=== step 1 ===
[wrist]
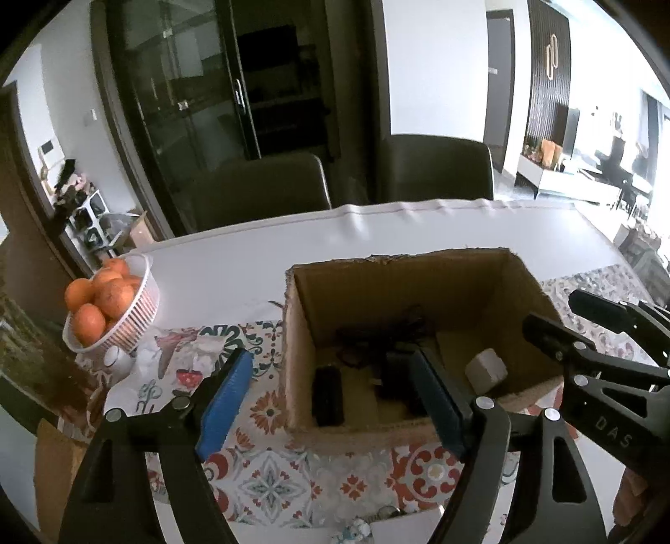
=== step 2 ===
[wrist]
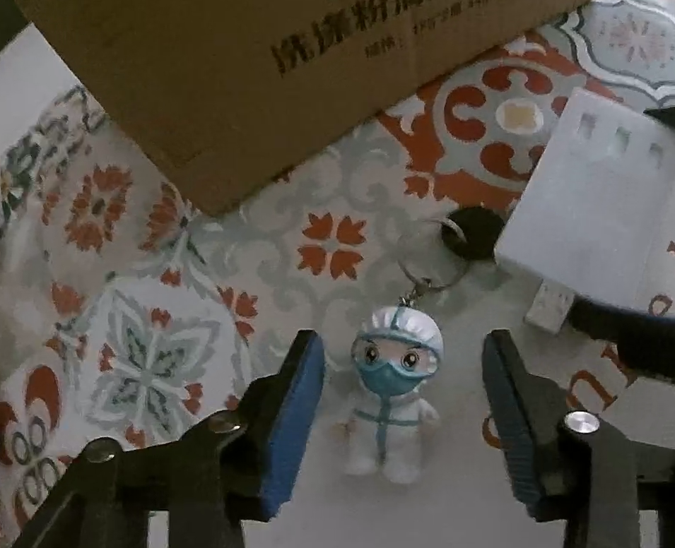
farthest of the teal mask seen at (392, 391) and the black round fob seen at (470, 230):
the black round fob
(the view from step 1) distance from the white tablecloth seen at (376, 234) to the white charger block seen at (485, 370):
13.5 inches
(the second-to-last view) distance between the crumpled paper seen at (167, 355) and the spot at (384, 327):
11.0 inches
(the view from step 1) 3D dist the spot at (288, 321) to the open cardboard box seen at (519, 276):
9.0 inches
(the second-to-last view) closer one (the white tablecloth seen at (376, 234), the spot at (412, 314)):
the spot at (412, 314)
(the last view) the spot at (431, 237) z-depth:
5.9 inches
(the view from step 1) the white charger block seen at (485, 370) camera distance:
9.2 inches
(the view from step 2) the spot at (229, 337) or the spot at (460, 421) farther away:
the spot at (229, 337)
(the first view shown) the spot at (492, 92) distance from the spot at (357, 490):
150.6 inches
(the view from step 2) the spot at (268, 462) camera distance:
2.9 inches
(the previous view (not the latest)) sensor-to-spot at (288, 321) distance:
7.6 inches
